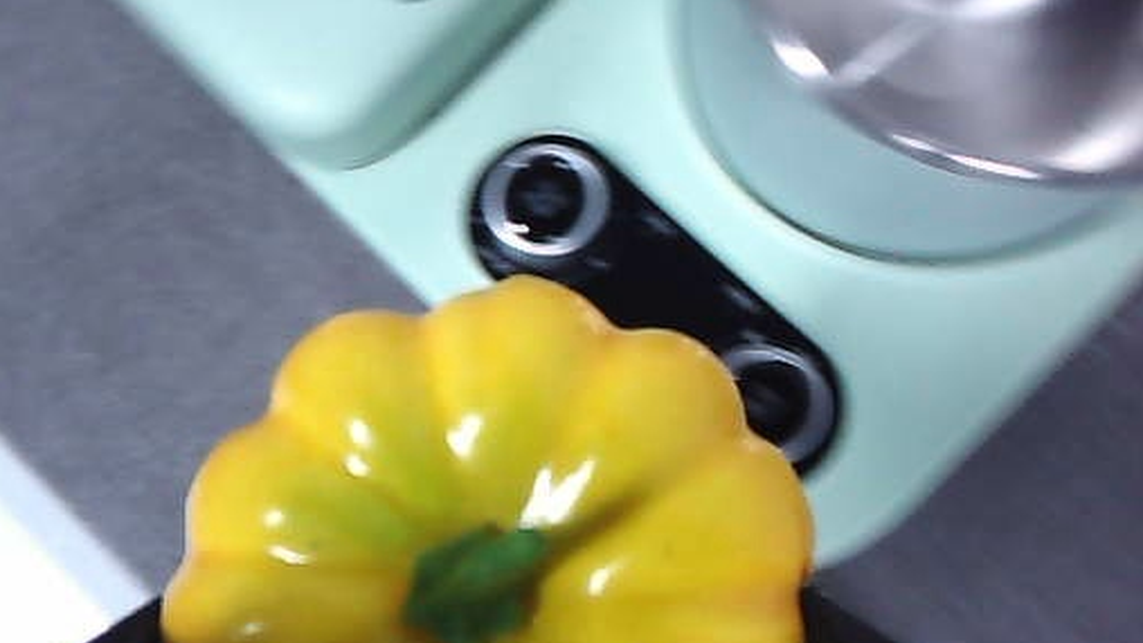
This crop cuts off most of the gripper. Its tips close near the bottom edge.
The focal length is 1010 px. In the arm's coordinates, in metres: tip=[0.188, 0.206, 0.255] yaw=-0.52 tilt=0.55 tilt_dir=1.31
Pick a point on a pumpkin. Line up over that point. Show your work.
Pumpkin: at (489, 599)
Where the gripper would land: (487, 629)
Offset right in the picture ≈ 0.002 m
Offset up in the picture ≈ 0.004 m
Picture right, in the arm's axes = (cos(yaw), sin(yaw)) = (cos(-0.52), sin(-0.52)) = (0.868, -0.497)
Picture up, in the arm's axes = (-sin(yaw), cos(yaw)) = (0.497, 0.868)
Move = offset right * picture right + offset up * picture up = 0.002 * (0.868, -0.497) + 0.004 * (0.497, 0.868) = (0.004, 0.002) m
New position = tip + move = (0.188, 0.206) + (0.004, 0.002) = (0.192, 0.208) m
Length of the move = sqrt(0.004^2 + 0.002^2) = 0.004 m
Lined up already (within 0.02 m)? 0.004 < 0.02, so yes
